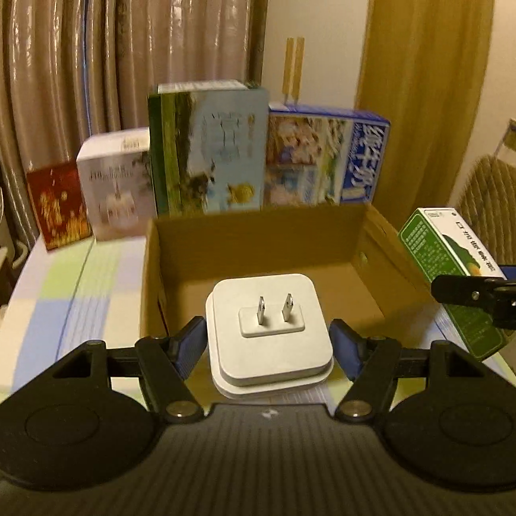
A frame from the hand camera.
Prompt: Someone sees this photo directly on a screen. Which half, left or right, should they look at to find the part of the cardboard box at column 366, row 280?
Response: right

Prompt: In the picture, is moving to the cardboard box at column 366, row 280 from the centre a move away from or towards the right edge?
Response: towards

